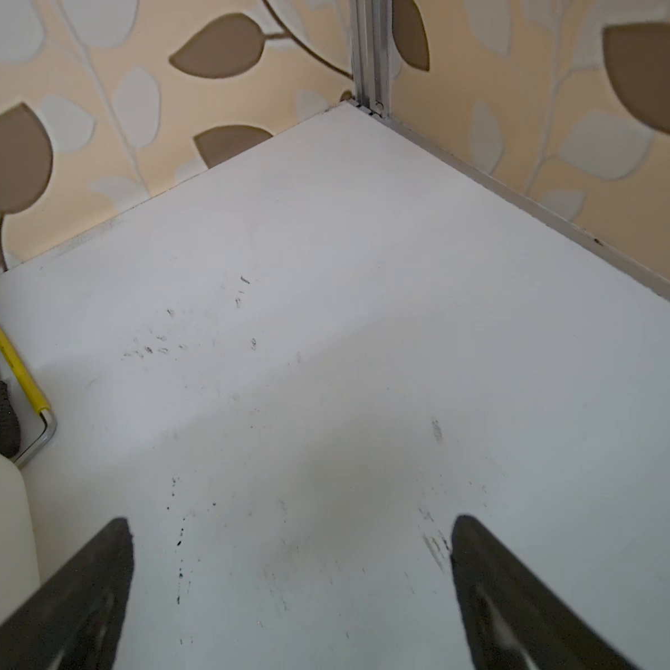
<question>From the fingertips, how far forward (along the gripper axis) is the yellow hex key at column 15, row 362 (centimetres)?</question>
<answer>22.1 cm</answer>
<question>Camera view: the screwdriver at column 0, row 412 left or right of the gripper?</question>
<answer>left</answer>
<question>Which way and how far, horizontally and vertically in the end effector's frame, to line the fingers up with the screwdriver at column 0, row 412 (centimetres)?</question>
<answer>left by 22.8 cm; down by 9.9 cm</answer>
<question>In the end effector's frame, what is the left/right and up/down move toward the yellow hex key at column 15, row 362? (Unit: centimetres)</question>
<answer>left by 24.5 cm; down by 8.6 cm</answer>
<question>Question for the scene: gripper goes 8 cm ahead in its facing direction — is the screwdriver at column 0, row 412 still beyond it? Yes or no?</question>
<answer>yes</answer>
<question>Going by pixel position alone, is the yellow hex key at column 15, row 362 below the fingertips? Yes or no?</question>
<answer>no</answer>
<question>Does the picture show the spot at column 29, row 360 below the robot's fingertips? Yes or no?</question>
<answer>no</answer>
